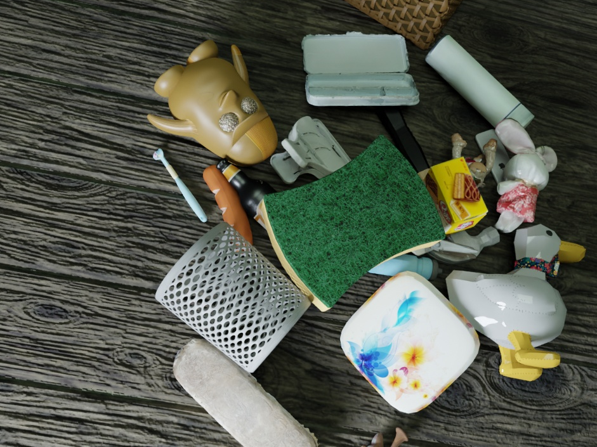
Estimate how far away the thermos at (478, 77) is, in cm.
110.6
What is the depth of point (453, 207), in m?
0.954
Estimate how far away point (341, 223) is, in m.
0.887
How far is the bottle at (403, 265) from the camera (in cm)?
100.0
